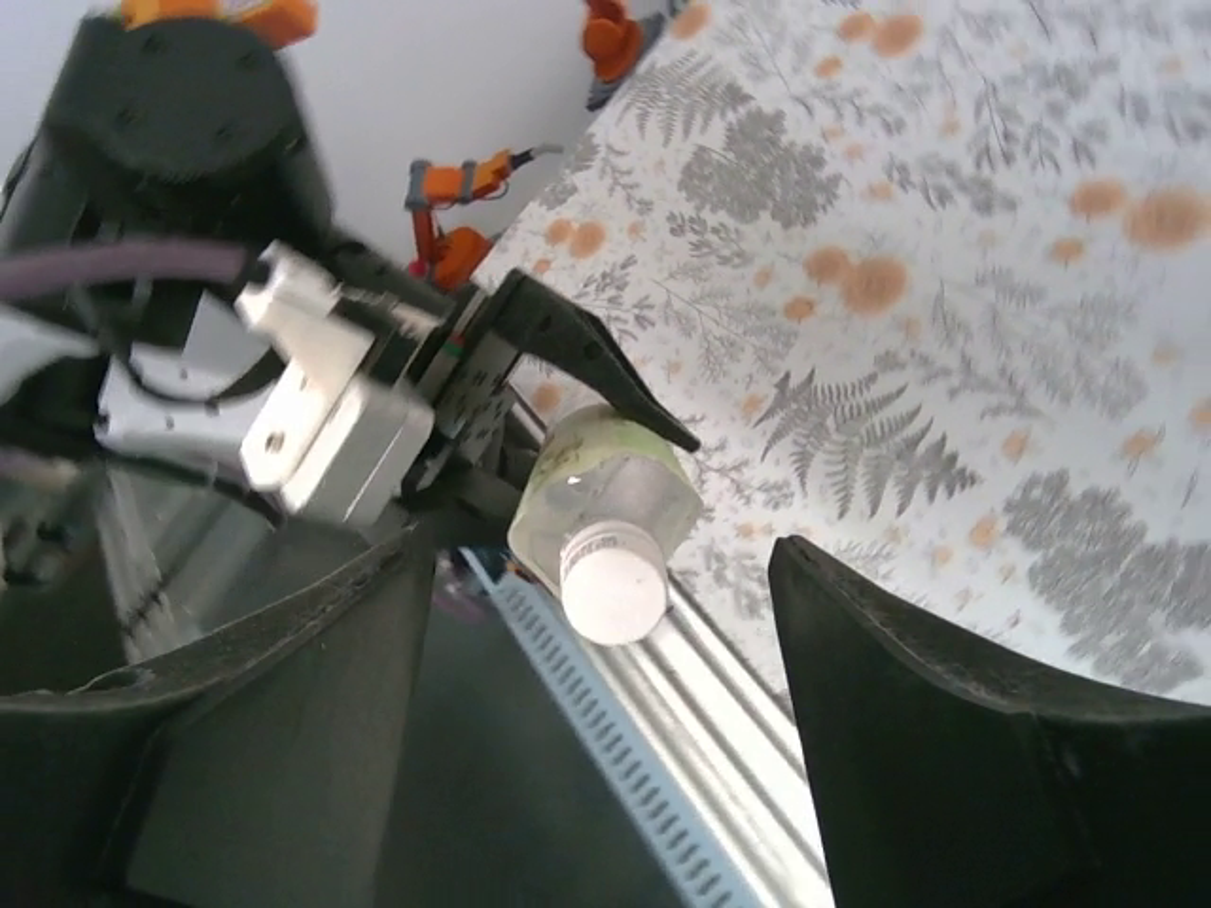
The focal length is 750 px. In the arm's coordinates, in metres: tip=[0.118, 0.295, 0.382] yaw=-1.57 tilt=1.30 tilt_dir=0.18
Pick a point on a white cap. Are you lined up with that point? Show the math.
White cap: at (615, 583)
Spot straight below the gripper: (937, 678)
Offset right in the image ≈ -0.027 m
Offset up in the image ≈ 0.004 m
Image right, in the arm's axes = (cos(yaw), sin(yaw)) = (cos(-1.57), sin(-1.57)) = (0.001, -1.000)
Image up, in the arm's axes = (-sin(yaw), cos(yaw)) = (1.000, 0.001)
Move = offset right × image right + offset up × image up = -0.027 × (0.001, -1.000) + 0.004 × (1.000, 0.001) = (0.004, 0.027) m
Target = tip + move = (0.118, 0.295) + (0.004, 0.027) = (0.122, 0.322) m
Length of the move = √(0.004² + 0.027²) = 0.027 m
Lined up (within 0.02 m)? 0.027 ≥ 0.02, so no
